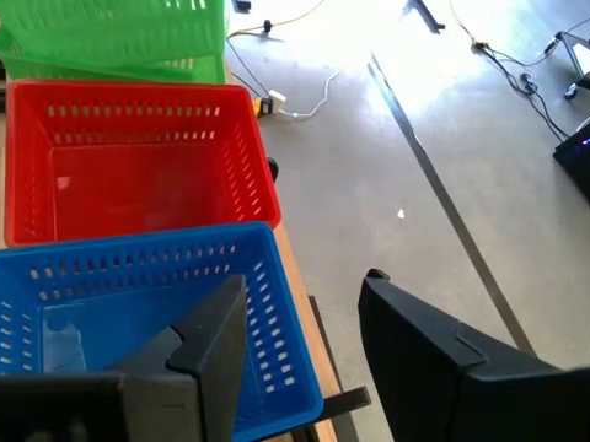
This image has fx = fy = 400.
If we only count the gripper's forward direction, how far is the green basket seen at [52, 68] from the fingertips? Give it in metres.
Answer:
0.258 metres
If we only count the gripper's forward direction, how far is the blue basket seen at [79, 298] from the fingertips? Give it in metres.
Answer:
0.125 metres
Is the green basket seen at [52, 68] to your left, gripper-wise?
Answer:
Yes
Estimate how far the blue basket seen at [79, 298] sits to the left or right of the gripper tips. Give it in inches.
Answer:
Left 5.3 inches
